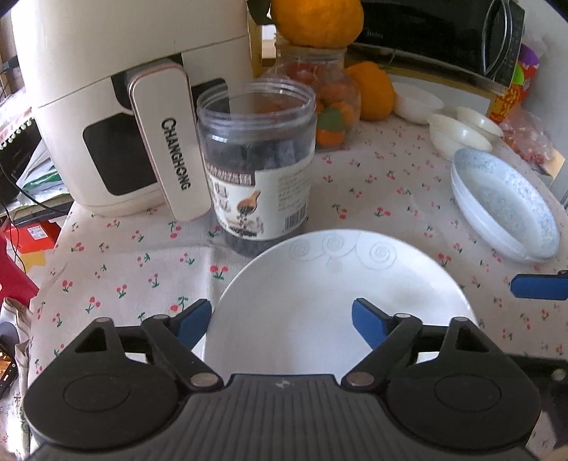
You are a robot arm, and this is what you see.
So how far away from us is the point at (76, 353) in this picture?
~61 mm
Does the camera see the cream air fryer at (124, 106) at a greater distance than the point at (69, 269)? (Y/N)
N
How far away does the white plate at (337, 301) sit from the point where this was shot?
~180 mm
